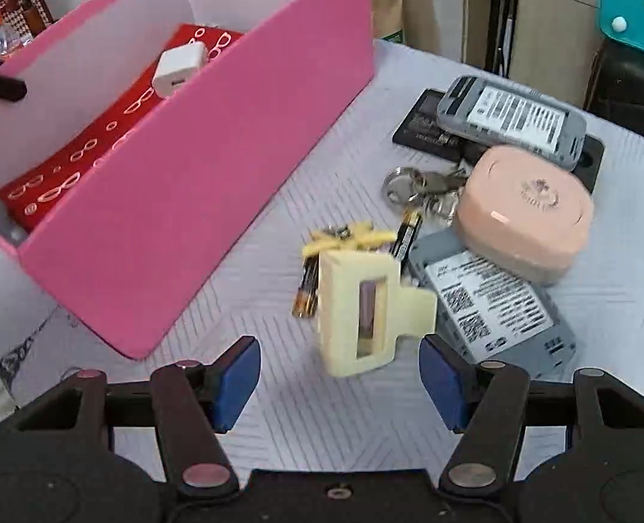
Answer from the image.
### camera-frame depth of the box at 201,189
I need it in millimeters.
228

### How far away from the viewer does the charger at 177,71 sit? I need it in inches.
13.4

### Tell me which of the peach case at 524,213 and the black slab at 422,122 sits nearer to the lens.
peach case

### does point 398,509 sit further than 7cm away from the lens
no

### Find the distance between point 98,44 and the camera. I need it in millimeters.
322

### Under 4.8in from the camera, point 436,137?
no

